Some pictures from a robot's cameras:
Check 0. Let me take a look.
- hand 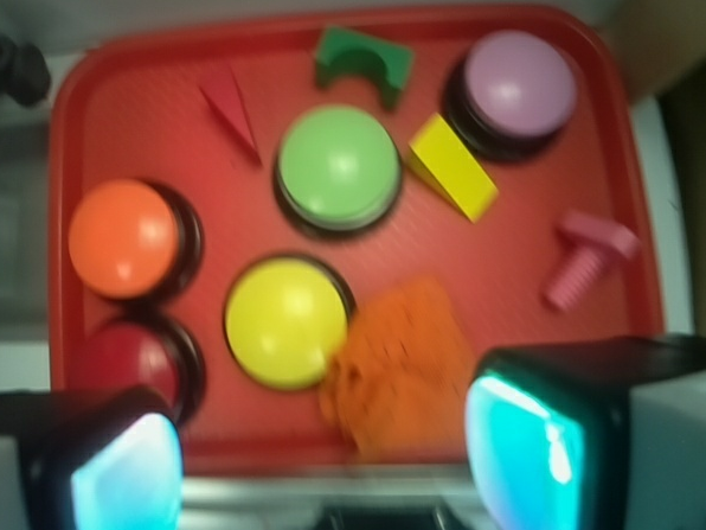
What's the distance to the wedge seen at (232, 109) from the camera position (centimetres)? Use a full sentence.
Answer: Seen from the camera, the wedge seen at (232, 109) lies at a depth of 26.9 cm.
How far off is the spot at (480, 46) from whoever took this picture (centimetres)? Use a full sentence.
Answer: The spot at (480, 46) appears at a camera distance of 26.0 cm.
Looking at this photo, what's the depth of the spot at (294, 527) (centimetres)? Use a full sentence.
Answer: In camera coordinates, the spot at (294, 527) has a depth of 24.5 cm.
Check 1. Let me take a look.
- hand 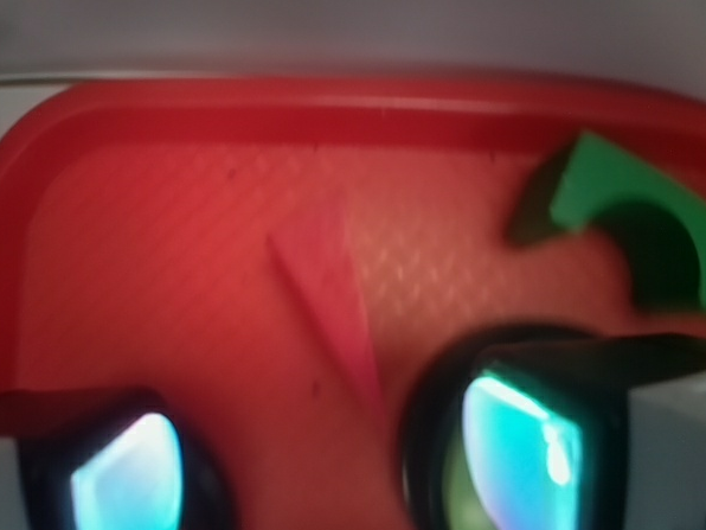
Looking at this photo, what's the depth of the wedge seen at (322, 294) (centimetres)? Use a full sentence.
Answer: The wedge seen at (322, 294) is at a depth of 13.8 cm.
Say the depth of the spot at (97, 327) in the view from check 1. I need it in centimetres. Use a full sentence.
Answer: The spot at (97, 327) in the view from check 1 appears at a camera distance of 13.6 cm.
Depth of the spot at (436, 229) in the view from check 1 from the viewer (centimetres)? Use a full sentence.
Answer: Measured from the camera, the spot at (436, 229) in the view from check 1 is 14.3 cm away.
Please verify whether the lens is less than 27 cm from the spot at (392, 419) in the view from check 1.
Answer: yes
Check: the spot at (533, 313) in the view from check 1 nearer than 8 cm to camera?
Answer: no
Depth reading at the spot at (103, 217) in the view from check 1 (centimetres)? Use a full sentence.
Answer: The range from the camera to the spot at (103, 217) in the view from check 1 is 14.1 cm.
